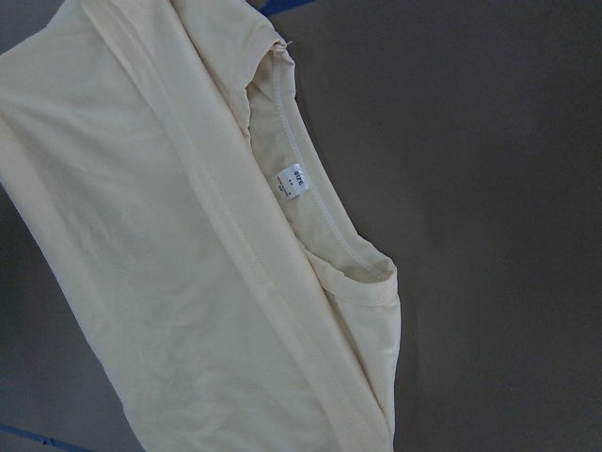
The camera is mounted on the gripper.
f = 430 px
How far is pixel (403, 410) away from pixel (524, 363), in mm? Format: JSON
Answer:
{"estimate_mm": 88}
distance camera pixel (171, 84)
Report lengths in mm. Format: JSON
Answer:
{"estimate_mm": 323}
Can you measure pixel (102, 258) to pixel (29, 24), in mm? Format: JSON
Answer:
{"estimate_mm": 232}
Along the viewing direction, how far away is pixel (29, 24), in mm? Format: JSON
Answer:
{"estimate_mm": 407}
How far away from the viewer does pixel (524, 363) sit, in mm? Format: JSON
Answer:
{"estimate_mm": 262}
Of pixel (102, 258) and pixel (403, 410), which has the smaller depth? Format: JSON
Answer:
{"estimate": "pixel (403, 410)"}
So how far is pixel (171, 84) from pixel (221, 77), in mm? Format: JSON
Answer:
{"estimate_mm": 42}
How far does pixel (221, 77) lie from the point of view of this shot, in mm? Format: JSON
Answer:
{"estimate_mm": 310}
